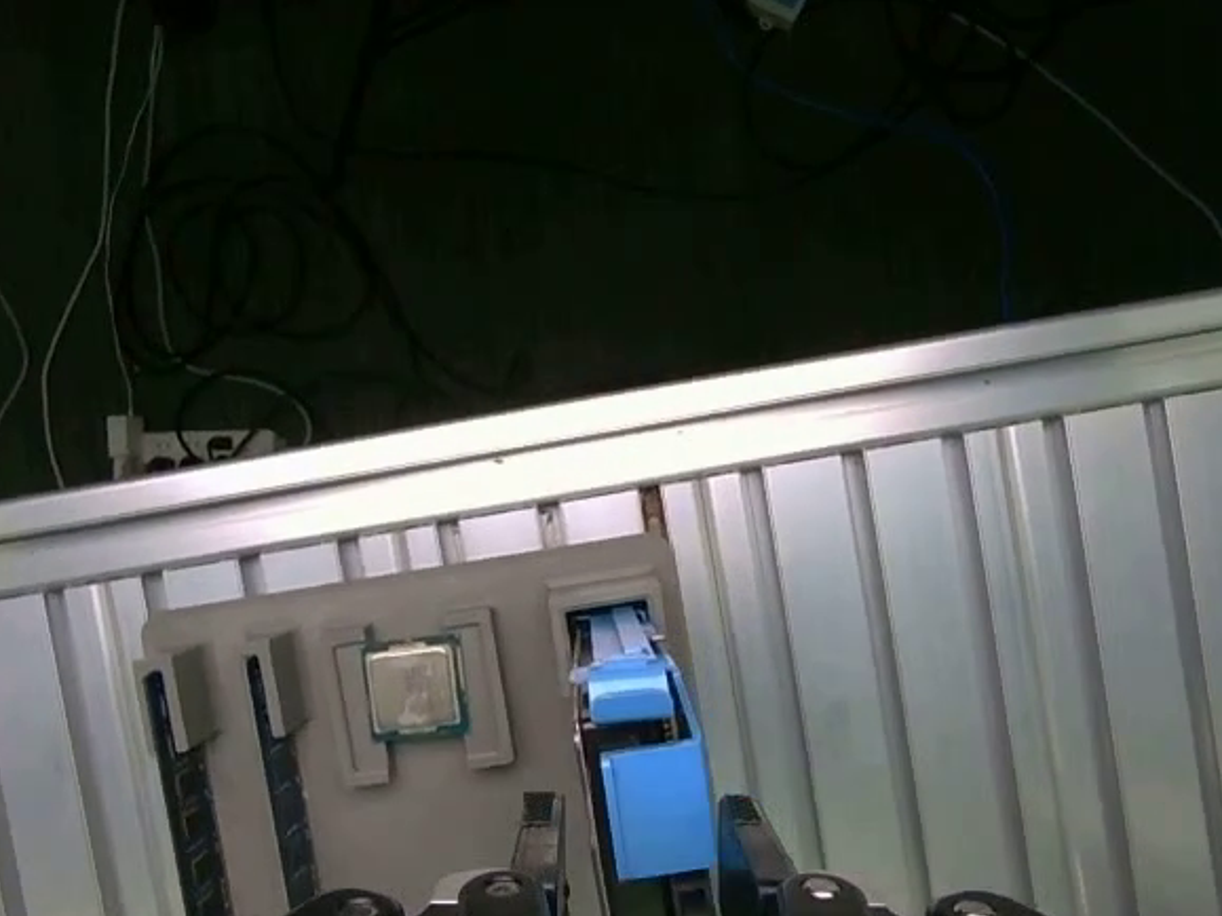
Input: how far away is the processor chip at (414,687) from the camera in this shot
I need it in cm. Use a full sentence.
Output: From the viewpoint of this photo, the processor chip at (414,687) is 30.7 centimeters away.
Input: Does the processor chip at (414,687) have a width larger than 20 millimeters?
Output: Yes
